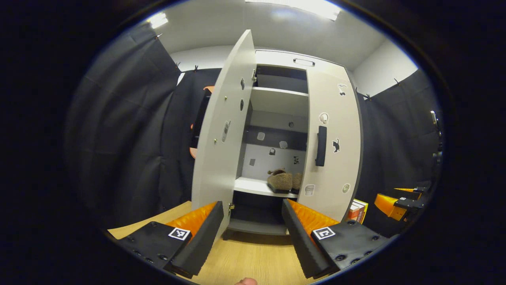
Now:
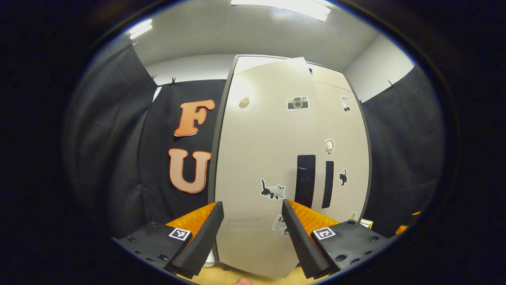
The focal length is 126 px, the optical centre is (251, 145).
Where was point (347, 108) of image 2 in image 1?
[342, 93]
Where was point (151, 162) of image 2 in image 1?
[173, 137]
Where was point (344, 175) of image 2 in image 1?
[335, 143]
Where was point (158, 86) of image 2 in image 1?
[182, 72]
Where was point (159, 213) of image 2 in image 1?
[172, 186]
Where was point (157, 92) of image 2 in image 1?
[180, 77]
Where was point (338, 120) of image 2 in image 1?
[333, 102]
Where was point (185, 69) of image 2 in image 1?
[207, 58]
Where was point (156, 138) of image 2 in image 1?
[179, 117]
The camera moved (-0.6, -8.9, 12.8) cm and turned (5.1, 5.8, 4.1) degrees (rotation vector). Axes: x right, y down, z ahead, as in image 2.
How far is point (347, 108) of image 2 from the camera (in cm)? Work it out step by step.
Match in image 1: (342, 93)
Lens distortion: too large to triangulate
Depth ≈ 33.6 cm
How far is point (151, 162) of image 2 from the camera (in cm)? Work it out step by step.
Match in image 1: (173, 137)
Lens distortion: too large to triangulate
Depth ≈ 70.6 cm
